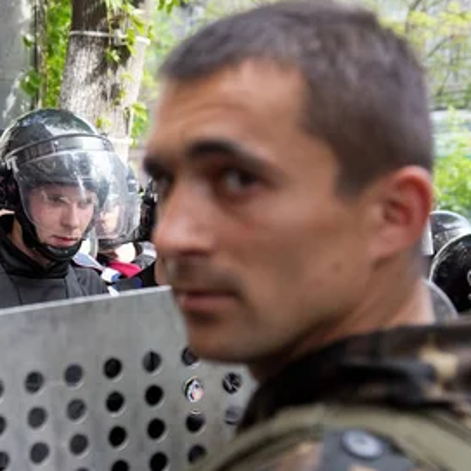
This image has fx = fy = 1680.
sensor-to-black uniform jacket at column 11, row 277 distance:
3.5 m
